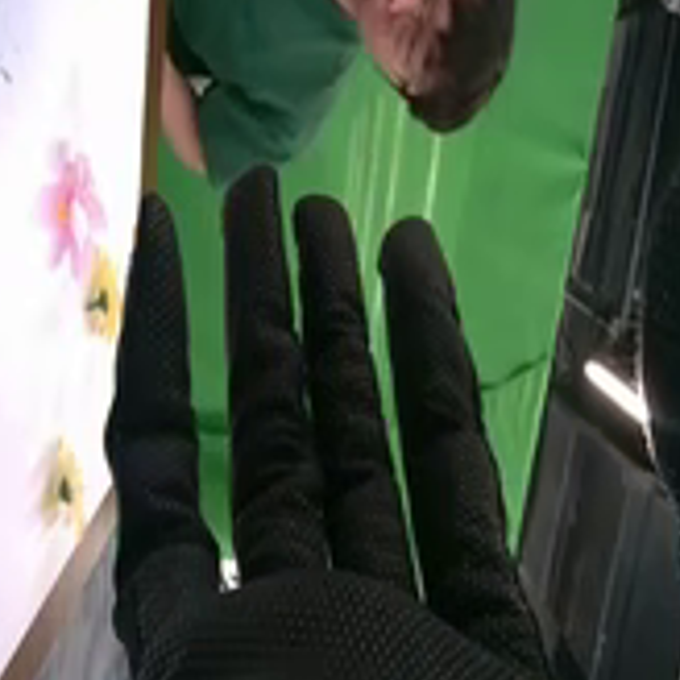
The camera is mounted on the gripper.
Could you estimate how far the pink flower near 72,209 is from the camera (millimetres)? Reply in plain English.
Along the camera's viewing axis, the pink flower near 72,209 is 328 millimetres out.

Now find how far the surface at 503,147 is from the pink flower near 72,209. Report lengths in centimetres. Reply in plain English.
From the pink flower near 72,209 to the surface at 503,147 it is 136.5 centimetres.

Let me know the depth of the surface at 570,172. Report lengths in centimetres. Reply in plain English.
The depth of the surface at 570,172 is 147.2 centimetres.

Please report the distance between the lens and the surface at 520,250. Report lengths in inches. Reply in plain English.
The surface at 520,250 has a depth from the camera of 59.4 inches.

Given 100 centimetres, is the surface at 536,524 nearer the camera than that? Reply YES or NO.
NO

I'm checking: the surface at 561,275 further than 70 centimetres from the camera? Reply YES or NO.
YES

